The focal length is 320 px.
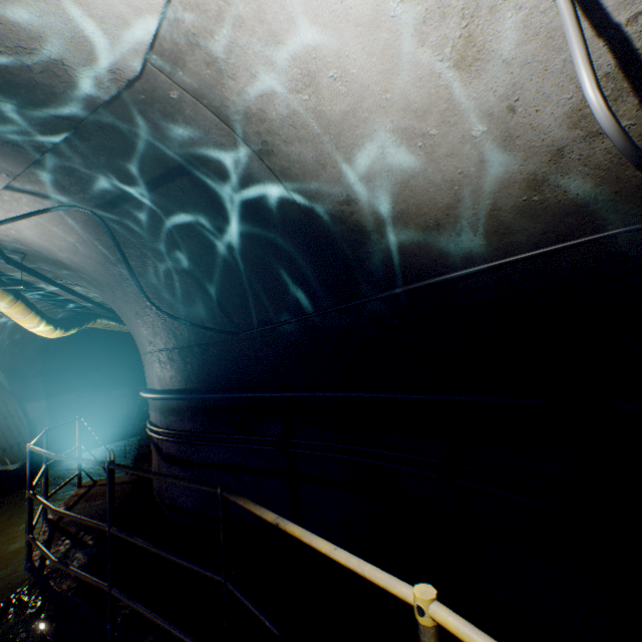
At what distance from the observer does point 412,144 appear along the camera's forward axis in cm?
189

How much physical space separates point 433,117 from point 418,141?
0.14m

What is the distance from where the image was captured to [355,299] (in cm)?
280

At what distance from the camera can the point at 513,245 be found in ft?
6.09

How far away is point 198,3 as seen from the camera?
1.64 meters

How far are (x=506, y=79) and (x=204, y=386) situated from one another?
12.9 feet

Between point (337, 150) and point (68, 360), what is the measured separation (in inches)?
533

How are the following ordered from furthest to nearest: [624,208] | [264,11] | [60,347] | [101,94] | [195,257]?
[60,347] > [195,257] > [101,94] > [264,11] > [624,208]

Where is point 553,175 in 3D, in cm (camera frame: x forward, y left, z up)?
(159, -115, 72)

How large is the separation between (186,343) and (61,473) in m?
9.11

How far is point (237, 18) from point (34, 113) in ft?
5.15

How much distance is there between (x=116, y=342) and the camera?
13.2 meters

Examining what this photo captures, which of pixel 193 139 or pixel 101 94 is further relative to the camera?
pixel 193 139

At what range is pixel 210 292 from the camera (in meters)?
3.65

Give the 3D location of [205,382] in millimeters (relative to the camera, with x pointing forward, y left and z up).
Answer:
(3982, 1437, -765)

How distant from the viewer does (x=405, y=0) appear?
1445 mm

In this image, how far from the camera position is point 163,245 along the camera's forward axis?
3473 mm

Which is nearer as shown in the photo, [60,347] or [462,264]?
[462,264]

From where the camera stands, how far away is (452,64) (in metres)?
1.55

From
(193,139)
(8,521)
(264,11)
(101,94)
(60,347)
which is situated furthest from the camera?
(60,347)

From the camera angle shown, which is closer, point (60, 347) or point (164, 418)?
point (164, 418)

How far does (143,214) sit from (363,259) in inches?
90.0

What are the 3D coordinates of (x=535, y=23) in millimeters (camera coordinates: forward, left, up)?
(1319, -880, 1222)
